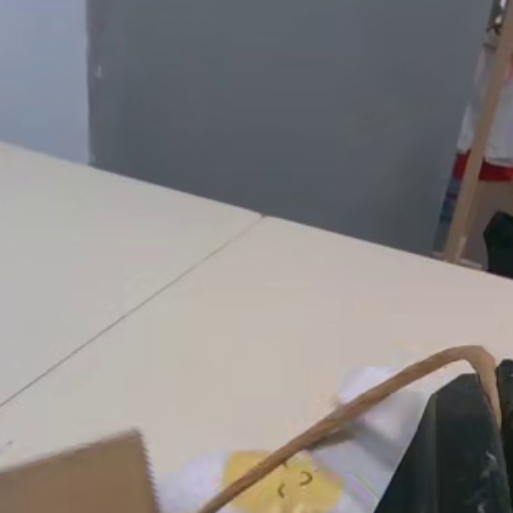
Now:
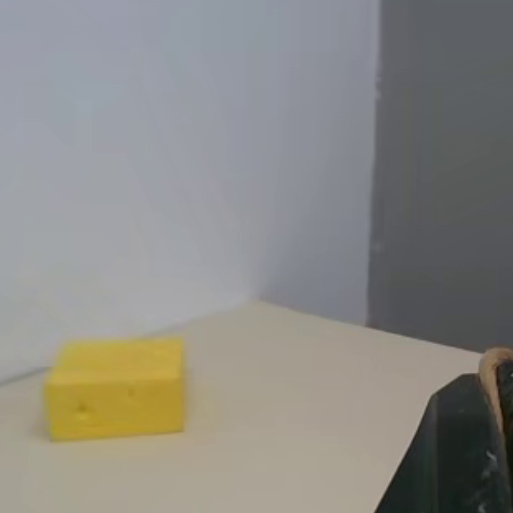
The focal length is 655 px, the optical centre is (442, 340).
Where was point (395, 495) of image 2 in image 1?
on the gripper
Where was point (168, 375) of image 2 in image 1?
out of view
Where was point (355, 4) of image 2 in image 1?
out of view
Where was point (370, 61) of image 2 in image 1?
out of view
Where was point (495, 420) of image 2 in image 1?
on the gripper
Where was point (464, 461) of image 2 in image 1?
on the gripper
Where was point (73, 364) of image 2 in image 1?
out of view
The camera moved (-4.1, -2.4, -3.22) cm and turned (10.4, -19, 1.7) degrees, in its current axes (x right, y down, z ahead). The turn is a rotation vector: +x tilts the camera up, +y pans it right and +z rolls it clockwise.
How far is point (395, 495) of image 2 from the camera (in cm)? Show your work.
Match in image 1: it moves with the camera, so can't triangulate
Depth by eye ≈ 6.9 cm
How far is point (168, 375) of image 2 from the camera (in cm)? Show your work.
Match in image 1: out of view, so can't triangulate
Depth by eye ≈ 53.7 cm
